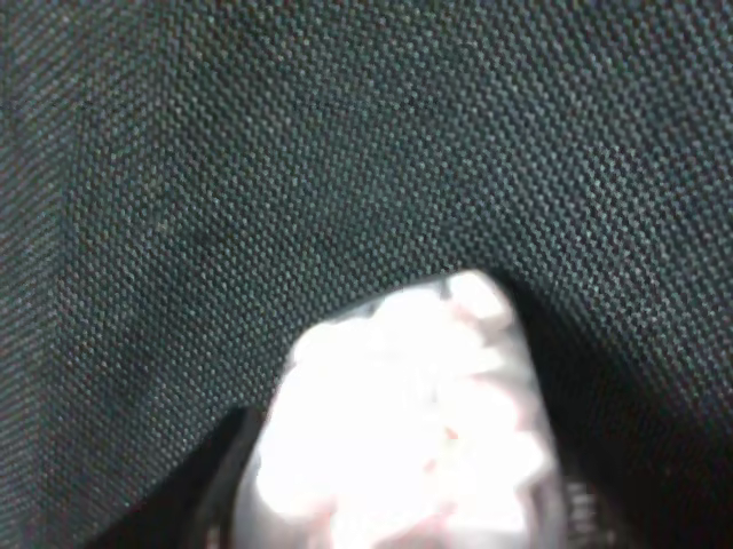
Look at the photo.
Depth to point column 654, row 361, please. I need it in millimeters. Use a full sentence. The distance between the lens and point column 654, row 361 is 130 mm.
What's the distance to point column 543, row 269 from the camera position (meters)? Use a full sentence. Relative to the camera, point column 543, row 269 sits at a depth of 0.13 m.
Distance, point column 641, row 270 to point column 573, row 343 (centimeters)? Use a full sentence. Point column 573, row 343 lies at a distance from point column 641, row 270 of about 2 cm.
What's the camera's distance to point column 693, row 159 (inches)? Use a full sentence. Point column 693, row 159 has a depth from the camera of 5 in.
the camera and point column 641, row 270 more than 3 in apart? Yes.
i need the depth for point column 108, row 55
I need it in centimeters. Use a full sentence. Point column 108, row 55 lies at roughly 13 cm from the camera.
